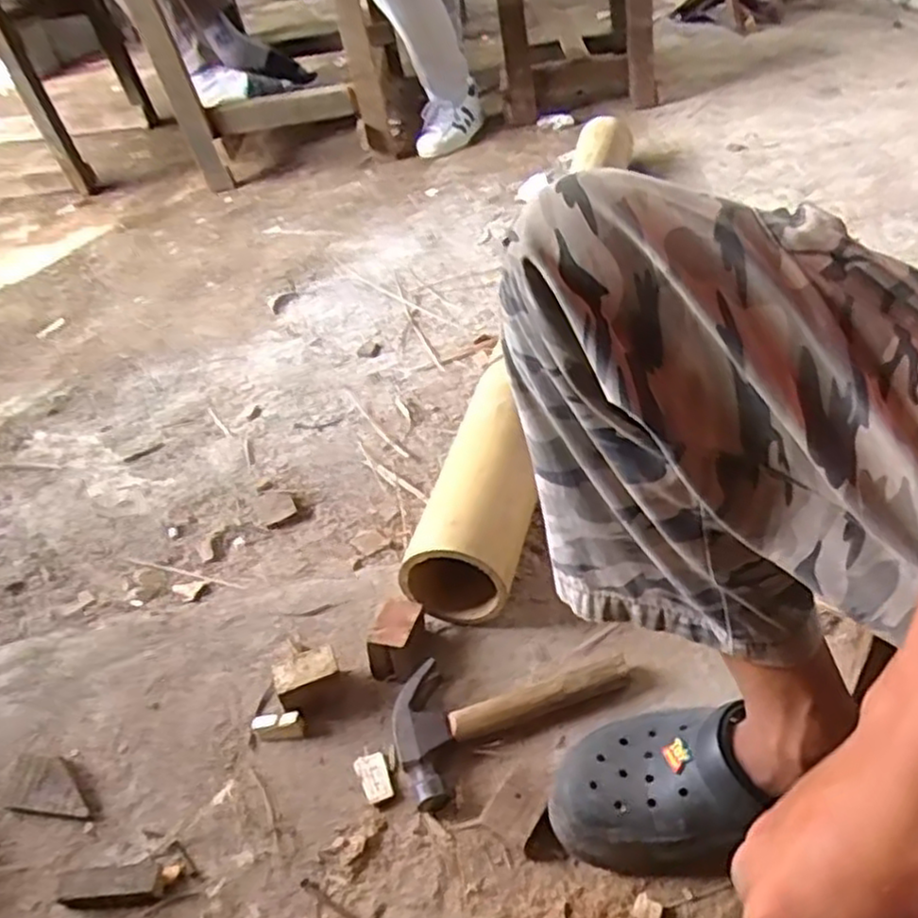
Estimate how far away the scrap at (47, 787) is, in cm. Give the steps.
Endpoints: (3, 801), (87, 801)
True size ~ 7.6 cm
Apparent size = 87 - 3 = 84 px
Focal length ~ 740 px
Distance = focal length * true size / apparent size = 740 * 7.6 / 84 = 67.0 cm
